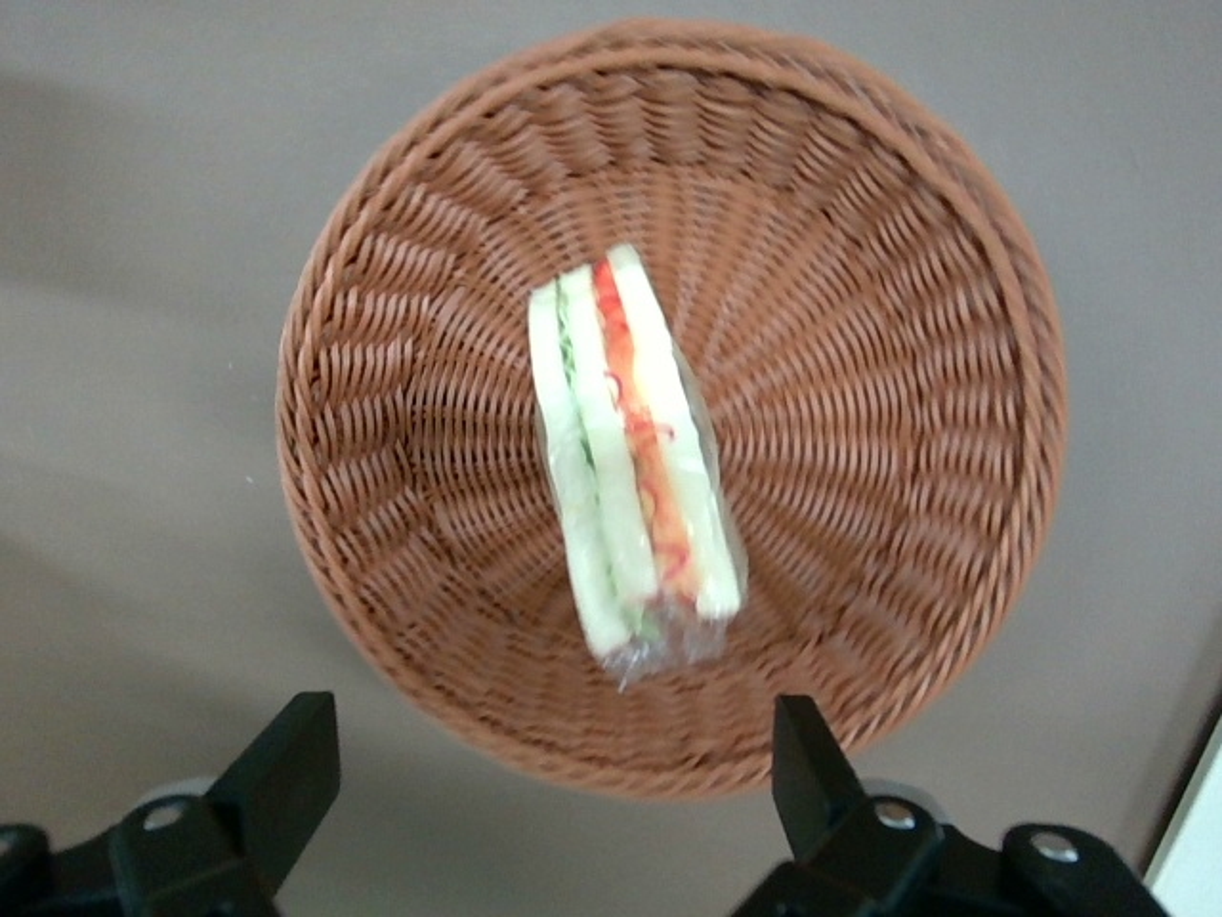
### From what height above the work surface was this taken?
0.327 m

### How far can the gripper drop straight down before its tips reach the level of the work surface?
0.178 m

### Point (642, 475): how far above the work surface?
0.102 m

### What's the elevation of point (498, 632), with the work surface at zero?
0.018 m

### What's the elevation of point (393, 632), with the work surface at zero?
0.046 m

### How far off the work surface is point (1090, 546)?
0.000 m

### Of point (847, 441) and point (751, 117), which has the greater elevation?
Point (751, 117)

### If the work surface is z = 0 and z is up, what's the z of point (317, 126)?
0.000 m

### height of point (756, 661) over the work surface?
0.016 m

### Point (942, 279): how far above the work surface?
0.038 m

